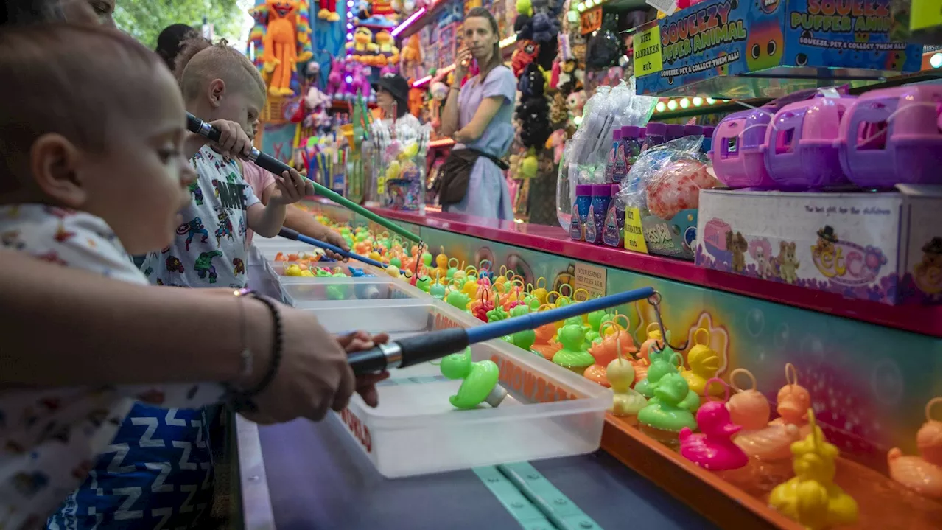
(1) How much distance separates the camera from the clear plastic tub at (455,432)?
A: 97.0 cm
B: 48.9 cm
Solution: A
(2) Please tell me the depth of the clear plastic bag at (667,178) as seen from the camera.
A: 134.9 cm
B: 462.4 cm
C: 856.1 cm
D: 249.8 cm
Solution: A
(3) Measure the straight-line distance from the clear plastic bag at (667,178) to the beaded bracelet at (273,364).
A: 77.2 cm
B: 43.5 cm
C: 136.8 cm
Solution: A
